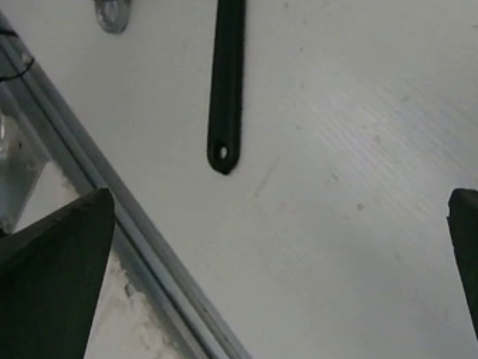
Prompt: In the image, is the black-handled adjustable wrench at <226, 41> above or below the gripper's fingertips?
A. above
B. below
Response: A

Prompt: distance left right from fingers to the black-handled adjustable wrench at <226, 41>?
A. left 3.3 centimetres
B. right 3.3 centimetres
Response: A

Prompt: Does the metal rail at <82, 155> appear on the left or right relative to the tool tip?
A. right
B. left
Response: B

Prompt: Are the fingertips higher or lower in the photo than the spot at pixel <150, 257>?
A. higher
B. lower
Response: A

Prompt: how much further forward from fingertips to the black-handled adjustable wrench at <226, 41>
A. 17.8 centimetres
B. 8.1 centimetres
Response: A

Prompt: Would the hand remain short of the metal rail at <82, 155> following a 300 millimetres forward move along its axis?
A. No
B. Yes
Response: A

